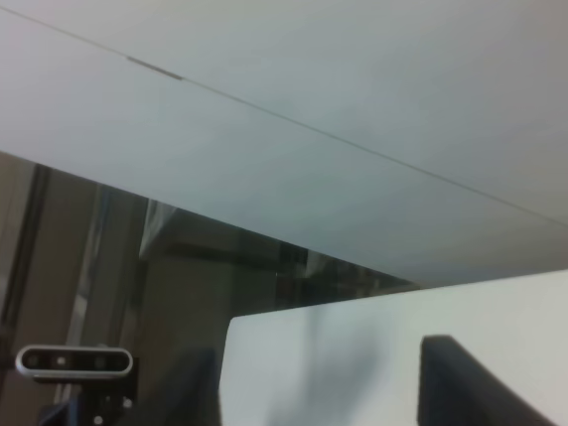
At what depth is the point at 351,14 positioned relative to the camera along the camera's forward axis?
0.369m

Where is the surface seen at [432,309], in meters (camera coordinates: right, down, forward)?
(0.092, 0.060, 0.374)

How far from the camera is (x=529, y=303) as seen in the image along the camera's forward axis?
0.299 meters

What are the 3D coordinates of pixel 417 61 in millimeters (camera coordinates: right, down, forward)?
(90, -102, 407)

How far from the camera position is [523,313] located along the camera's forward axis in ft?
0.988

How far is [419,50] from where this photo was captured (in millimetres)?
395

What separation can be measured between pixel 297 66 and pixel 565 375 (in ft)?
0.881

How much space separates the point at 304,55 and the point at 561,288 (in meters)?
0.231

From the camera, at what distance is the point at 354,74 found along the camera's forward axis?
0.431m

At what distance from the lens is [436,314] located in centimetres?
36.9

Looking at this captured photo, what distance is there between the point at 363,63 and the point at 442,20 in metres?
0.065

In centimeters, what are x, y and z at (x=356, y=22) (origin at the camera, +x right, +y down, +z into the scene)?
(4.5, -11.8, 37.5)

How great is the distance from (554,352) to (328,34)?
23.3cm

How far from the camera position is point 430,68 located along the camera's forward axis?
0.410m

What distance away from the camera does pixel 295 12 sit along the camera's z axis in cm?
37.8

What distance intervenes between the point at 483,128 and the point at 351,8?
0.537ft

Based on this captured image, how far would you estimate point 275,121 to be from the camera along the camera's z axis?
524mm
